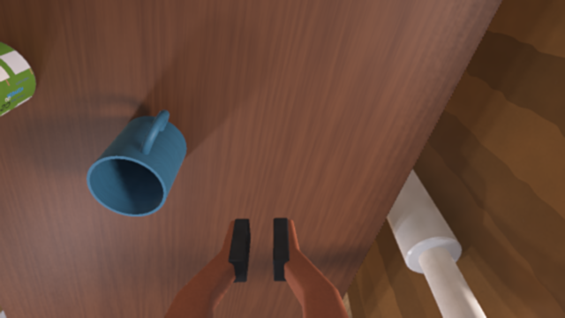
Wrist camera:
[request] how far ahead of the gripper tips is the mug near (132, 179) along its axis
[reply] 8.5 in
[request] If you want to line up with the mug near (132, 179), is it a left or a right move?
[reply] Left
